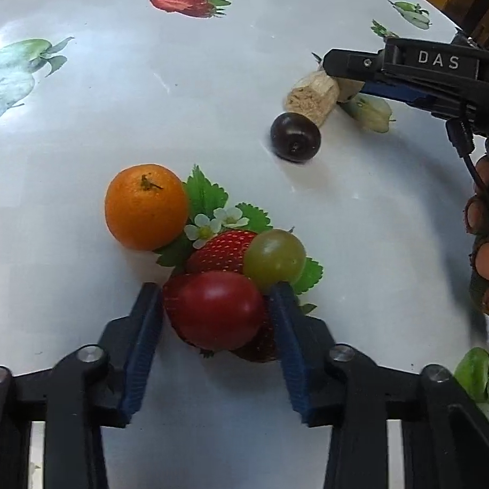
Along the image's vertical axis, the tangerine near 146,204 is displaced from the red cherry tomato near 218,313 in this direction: up.
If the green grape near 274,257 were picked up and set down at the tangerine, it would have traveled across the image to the left.
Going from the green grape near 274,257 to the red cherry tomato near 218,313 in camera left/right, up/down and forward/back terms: 22 mm to the left, 15 mm down and 21 mm back.
